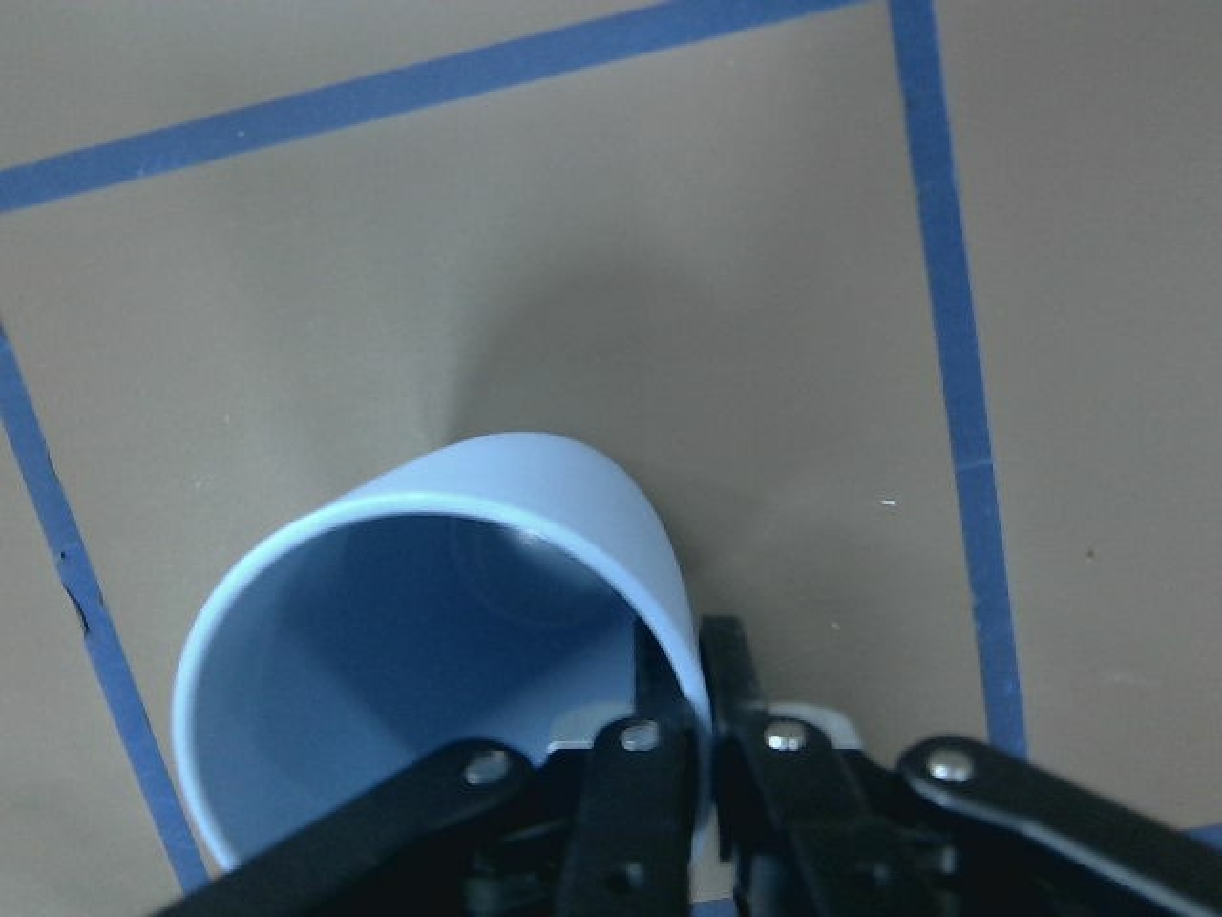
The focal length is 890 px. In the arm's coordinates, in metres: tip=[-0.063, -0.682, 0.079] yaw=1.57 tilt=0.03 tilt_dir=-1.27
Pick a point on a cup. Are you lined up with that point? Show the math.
Cup: at (422, 652)
Where the gripper would land: (690, 672)
Gap right in the picture: about -0.060 m
Gap up in the picture: about -0.015 m (as if seen from straight overhead; perspective puts the point's pixel above the landing spot)
Picture right, in the arm's axes = (cos(yaw), sin(yaw)) = (cos(1.57), sin(1.57)) = (0.001, 1.000)
Picture up, in the arm's axes = (-sin(yaw), cos(yaw)) = (-1.000, 0.001)
Move = gap right * picture right + gap up * picture up = -0.060 * (0.001, 1.000) + (-0.015) * (-1.000, 0.001) = (0.015, -0.060) m
Target = tip + move = (-0.063, -0.682) + (0.015, -0.060) = (-0.048, -0.742) m
Length of the move = sqrt(0.015^2 + (-0.060)^2) = 0.062 m
Lined up (within 0.02 m)? 0.062 >= 0.02, so no
